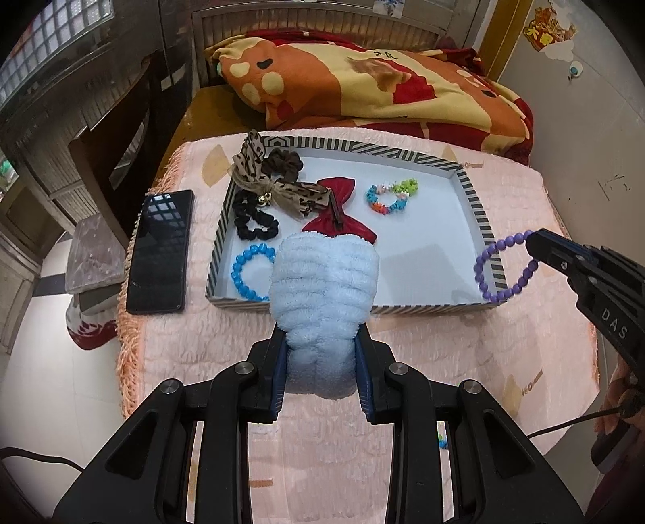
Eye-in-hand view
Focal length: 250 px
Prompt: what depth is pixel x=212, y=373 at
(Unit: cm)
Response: About 20 centimetres

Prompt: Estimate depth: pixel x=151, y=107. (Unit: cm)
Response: About 42 centimetres

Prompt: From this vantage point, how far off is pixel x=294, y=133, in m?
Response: About 0.32 metres

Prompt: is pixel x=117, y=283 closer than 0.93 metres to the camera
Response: Yes

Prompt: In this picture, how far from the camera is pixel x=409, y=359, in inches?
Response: About 9 inches

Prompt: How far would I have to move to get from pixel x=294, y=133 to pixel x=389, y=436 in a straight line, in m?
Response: About 0.39 metres

